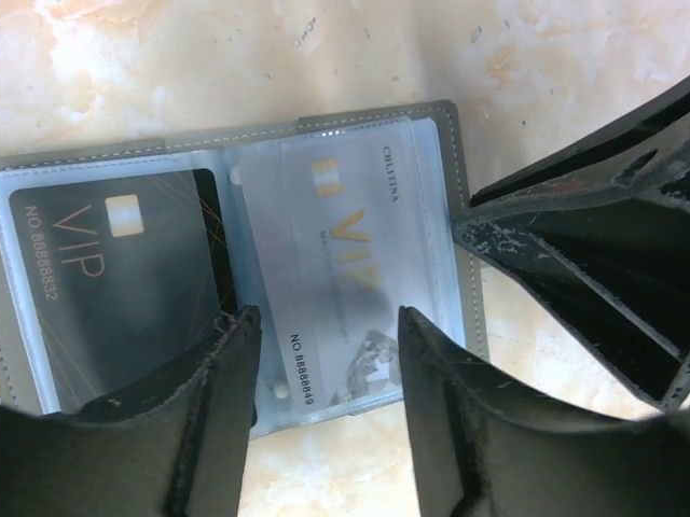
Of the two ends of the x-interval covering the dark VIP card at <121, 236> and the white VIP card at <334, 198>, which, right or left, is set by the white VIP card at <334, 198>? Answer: right
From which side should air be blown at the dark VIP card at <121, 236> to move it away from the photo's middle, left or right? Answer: right
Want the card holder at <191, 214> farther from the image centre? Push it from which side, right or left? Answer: right
